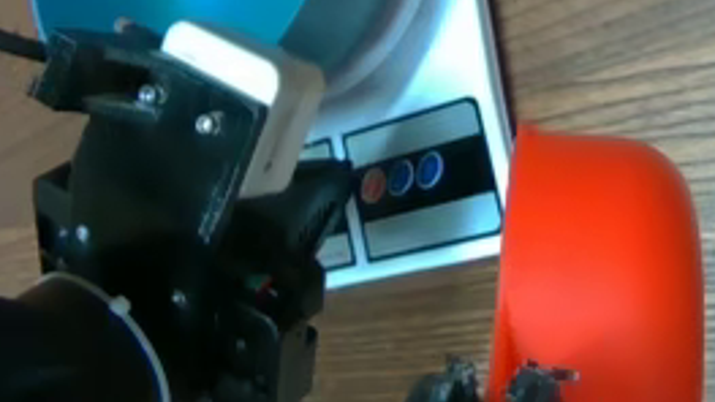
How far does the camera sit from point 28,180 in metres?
0.555

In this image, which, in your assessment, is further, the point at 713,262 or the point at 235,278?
the point at 713,262

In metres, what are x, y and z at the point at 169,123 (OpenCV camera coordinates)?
(-0.049, -0.022, 0.250)

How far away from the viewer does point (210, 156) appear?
0.246 metres

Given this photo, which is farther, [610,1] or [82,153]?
[610,1]

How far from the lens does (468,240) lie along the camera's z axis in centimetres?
35.5

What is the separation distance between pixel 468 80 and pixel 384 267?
0.288 ft

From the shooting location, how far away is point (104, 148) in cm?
26.3

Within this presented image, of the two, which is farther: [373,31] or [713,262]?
[373,31]

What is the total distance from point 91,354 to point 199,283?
0.109ft

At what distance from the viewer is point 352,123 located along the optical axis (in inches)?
15.09

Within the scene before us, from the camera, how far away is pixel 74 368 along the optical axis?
0.250 metres

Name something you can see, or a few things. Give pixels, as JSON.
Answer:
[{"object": "scoop", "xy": [604, 291]}]

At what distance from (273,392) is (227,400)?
2.2 cm

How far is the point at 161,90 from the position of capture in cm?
24.9

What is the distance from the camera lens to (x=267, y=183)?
0.260 meters

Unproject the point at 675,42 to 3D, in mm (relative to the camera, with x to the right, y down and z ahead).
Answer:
(121, -60, 320)

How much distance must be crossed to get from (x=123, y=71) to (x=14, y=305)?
0.222ft
